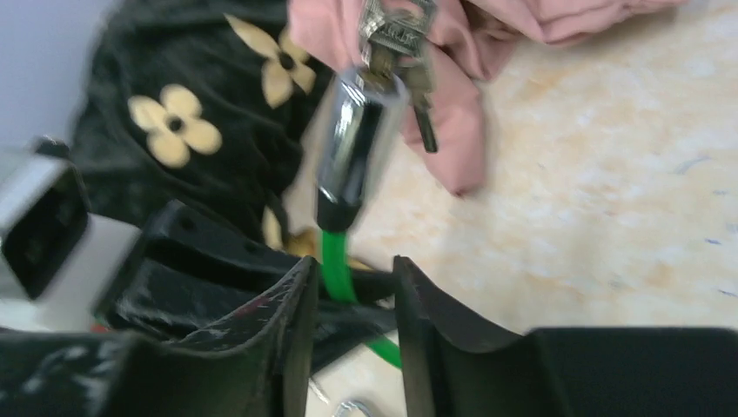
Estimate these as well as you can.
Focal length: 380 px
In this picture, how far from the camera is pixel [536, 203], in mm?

around 333 millimeters

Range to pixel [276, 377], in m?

around 0.074 meters

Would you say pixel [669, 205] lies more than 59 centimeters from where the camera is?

nope

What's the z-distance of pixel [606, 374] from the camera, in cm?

around 3.2 centimeters

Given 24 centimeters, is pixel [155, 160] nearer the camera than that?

nope

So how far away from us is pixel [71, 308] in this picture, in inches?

around 6.2 inches

